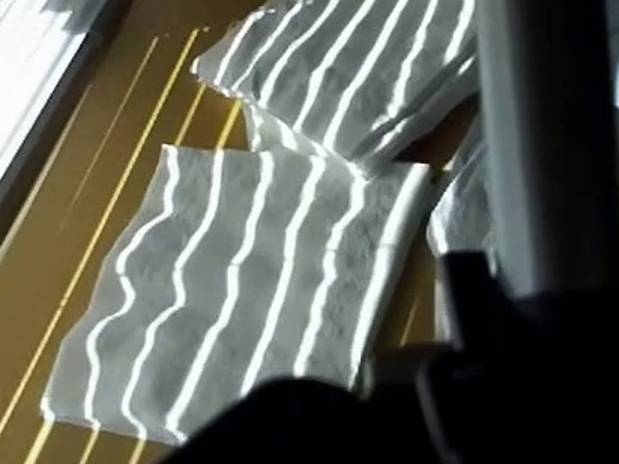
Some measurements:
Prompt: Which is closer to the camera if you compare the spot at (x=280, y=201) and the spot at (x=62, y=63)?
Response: The spot at (x=280, y=201)

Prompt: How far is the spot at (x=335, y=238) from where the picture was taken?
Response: Approx. 54.9 cm

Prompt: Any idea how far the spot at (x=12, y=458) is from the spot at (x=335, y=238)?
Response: Approx. 19.2 cm

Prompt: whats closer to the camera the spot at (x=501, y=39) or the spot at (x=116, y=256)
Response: The spot at (x=501, y=39)

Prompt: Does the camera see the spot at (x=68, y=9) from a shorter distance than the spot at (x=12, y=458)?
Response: No

